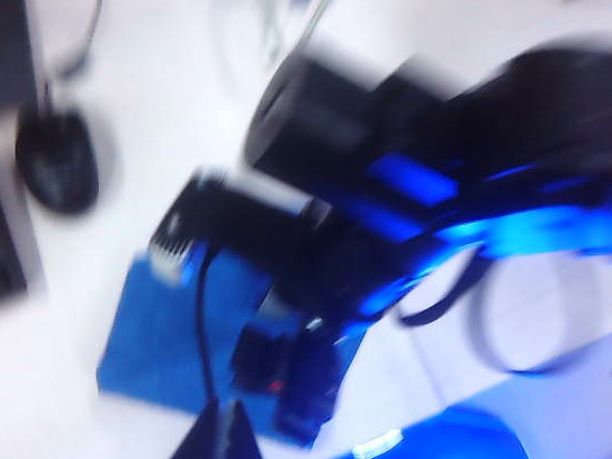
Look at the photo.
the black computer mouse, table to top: 3.4 cm
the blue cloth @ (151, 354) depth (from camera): 39.0 cm
